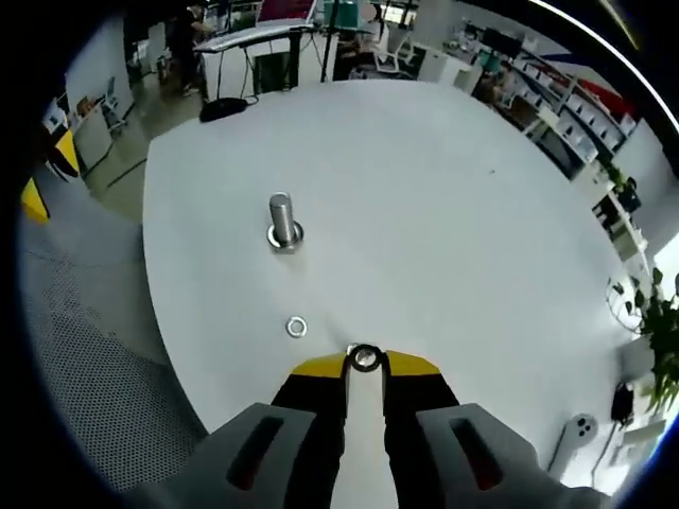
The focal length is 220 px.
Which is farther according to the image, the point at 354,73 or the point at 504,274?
the point at 354,73

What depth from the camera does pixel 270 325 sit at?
185mm

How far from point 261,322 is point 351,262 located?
108 mm

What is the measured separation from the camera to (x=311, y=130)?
13.46 inches

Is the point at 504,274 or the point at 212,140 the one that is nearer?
the point at 504,274

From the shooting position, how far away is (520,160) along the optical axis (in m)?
0.478

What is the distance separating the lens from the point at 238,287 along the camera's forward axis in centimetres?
19.5

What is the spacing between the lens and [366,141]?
34.7cm

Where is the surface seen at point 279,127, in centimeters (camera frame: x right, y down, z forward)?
(-13.8, -22.6, 33.8)

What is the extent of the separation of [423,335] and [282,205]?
0.176 metres

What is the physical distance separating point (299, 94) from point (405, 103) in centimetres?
27.2

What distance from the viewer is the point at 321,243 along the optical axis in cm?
23.5

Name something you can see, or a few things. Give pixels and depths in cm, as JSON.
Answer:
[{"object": "loose washer", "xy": [296, 327], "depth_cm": 18.9}, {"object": "thicker bolt", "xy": [281, 221], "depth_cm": 18.6}]

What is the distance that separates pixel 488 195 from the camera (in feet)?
1.114

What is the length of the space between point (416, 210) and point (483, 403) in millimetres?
250

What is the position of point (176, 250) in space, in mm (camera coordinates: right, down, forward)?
(-209, -4, 198)

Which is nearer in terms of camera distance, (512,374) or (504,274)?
(512,374)

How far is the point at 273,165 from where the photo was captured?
0.284 meters
